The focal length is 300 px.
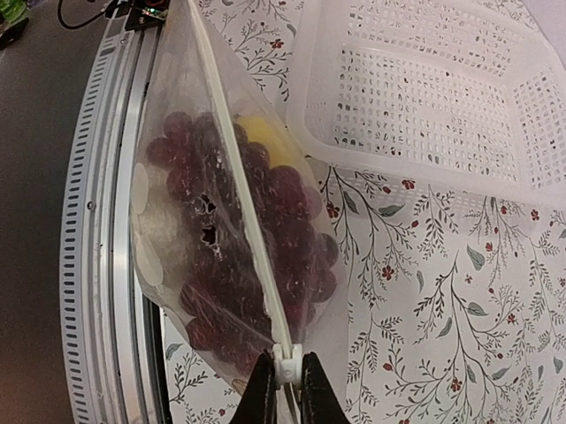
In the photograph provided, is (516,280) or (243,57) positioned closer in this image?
(516,280)

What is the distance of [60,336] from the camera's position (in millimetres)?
282

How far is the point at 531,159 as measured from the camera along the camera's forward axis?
314 millimetres

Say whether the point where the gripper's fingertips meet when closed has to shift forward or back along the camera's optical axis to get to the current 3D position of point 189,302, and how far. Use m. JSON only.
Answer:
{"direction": "forward", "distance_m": 0.058}

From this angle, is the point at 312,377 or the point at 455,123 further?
the point at 455,123

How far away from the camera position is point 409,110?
34.2cm

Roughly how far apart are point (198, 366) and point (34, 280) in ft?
0.838

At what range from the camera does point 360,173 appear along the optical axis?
0.326 meters

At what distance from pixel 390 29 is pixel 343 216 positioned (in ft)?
0.868

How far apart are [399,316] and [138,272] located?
0.831 ft

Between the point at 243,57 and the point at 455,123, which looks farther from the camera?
the point at 243,57

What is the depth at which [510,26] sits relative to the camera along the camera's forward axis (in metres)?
0.264

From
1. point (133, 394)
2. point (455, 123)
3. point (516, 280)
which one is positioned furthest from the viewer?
point (455, 123)

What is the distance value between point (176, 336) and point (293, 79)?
0.276 meters

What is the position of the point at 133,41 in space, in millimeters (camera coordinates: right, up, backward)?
(-241, 269, -386)

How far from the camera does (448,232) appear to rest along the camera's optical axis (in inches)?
12.09

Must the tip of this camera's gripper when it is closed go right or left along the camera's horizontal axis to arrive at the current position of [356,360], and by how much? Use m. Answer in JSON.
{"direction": "right", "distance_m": 0.073}

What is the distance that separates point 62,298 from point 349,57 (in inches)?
19.12

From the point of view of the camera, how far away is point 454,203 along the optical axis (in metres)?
0.315

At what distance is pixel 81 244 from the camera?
310 millimetres

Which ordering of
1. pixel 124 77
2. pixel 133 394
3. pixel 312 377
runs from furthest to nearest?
pixel 124 77, pixel 133 394, pixel 312 377

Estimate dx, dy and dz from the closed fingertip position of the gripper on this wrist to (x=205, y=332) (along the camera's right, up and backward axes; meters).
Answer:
(-0.044, -0.014, -0.058)

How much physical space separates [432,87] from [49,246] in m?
0.552

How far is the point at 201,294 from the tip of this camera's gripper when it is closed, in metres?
0.072

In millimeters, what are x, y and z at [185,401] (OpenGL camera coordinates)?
(-107, -206, -268)

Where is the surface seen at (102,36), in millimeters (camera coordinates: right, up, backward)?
(-316, 301, -396)

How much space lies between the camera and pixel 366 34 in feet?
1.149
